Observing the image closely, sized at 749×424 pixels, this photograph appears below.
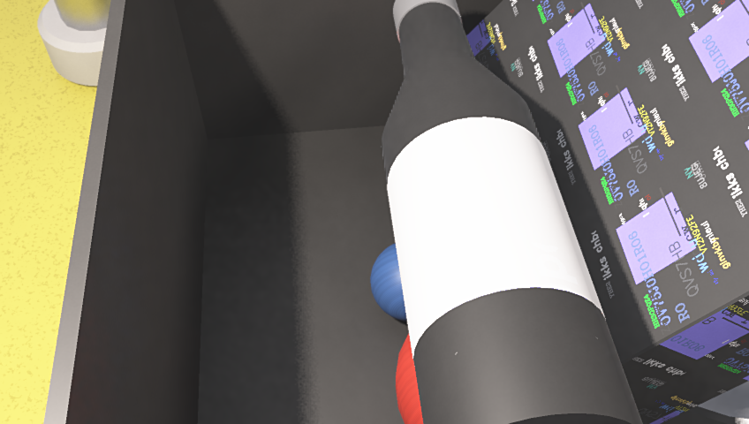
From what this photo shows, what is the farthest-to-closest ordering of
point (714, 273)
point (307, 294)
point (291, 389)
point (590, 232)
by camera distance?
1. point (307, 294)
2. point (291, 389)
3. point (590, 232)
4. point (714, 273)

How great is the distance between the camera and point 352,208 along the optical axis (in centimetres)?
45.1

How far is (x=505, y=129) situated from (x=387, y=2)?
0.166 m

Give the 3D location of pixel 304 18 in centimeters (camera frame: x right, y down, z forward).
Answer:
(-3.6, -10.0, 42.2)

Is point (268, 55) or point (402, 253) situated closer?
point (402, 253)

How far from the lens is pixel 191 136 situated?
0.424 meters

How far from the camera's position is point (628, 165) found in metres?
0.301

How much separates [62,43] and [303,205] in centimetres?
18.3

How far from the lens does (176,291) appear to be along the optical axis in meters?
0.349

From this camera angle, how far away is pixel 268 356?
1.294 feet

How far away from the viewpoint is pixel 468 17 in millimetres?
432

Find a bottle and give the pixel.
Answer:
[488, 246]

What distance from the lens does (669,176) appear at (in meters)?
0.285

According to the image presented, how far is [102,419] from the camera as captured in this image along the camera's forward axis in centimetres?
22.8

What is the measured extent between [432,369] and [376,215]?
0.222 metres

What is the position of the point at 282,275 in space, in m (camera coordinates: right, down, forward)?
(-0.048, 0.033, 0.424)

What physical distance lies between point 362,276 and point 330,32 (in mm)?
130

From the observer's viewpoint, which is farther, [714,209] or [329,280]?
[329,280]
